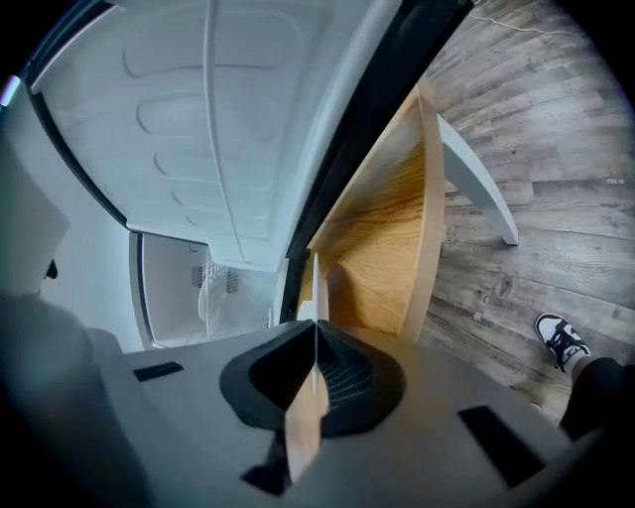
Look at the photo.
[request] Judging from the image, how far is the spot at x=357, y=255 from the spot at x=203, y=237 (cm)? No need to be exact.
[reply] 28 centimeters
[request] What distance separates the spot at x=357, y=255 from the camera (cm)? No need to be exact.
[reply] 16 centimeters
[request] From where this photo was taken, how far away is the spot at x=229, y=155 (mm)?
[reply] 119 millimeters
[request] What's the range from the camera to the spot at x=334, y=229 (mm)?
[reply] 245 millimeters
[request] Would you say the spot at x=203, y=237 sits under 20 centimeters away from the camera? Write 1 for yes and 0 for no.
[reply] 0
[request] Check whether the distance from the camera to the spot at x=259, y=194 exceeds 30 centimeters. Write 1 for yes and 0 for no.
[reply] 0
